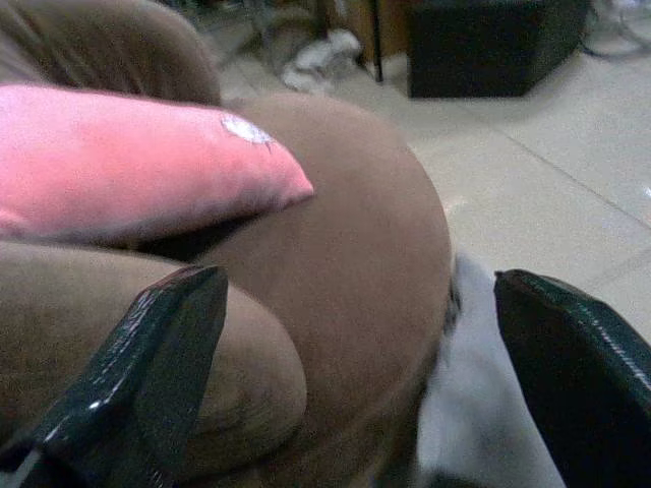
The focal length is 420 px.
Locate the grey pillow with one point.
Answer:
(489, 406)

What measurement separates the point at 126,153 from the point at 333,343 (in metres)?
0.30

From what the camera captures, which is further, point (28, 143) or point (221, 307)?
point (28, 143)

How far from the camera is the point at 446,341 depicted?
50.0 cm

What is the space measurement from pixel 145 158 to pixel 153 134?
3.6 cm

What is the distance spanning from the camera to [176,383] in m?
0.07

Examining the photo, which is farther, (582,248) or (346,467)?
(582,248)

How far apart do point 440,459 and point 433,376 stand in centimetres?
9.0

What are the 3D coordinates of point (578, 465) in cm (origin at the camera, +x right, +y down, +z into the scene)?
(4.3, 3.8, 7.1)

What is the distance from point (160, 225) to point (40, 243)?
11.9 centimetres

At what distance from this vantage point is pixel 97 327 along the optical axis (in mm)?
233

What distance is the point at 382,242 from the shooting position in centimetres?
52.9

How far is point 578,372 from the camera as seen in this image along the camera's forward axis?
0.07 metres

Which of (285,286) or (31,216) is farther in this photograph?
(285,286)

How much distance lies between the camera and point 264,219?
1.879ft

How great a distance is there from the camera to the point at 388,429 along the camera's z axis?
0.48 m

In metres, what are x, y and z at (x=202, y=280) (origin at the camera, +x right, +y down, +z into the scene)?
(-0.027, 0.008, 0.090)

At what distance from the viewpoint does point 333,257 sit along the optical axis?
51.9 centimetres
